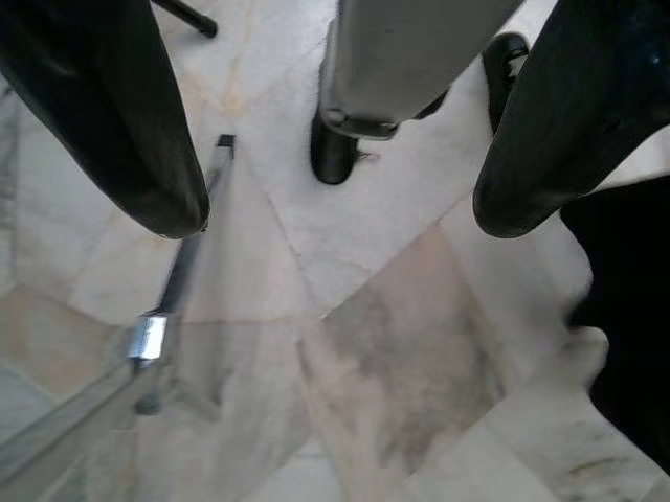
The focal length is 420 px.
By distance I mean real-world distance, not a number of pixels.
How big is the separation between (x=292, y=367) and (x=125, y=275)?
27.9 centimetres

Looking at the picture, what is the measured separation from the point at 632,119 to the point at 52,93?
0.101 metres

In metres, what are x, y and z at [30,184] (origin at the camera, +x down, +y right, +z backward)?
(-0.103, -0.429, -0.588)

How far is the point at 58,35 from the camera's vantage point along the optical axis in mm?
71

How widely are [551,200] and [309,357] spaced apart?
0.584m

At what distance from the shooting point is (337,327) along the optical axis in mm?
638

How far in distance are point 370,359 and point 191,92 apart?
47.0cm

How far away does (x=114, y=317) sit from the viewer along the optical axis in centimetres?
60.6

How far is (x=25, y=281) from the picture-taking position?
59.6 cm

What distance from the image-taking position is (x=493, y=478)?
0.678 m

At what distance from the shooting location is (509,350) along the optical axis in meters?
0.662

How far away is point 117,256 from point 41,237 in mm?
109

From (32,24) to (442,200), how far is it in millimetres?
606

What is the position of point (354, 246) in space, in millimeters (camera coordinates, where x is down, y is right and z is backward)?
(-17, 29, -630)

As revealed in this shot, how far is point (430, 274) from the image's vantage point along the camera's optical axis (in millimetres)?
642

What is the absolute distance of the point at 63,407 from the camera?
23.7cm

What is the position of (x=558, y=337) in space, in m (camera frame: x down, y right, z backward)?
(0.128, 0.358, -0.667)

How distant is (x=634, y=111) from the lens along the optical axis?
0.064 meters
